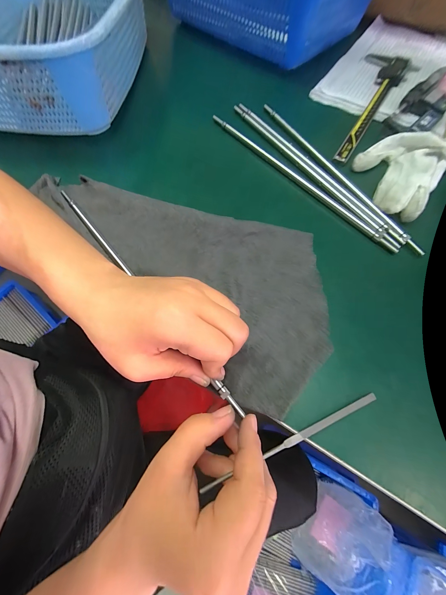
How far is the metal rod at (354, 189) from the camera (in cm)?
26.7
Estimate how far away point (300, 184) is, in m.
0.26
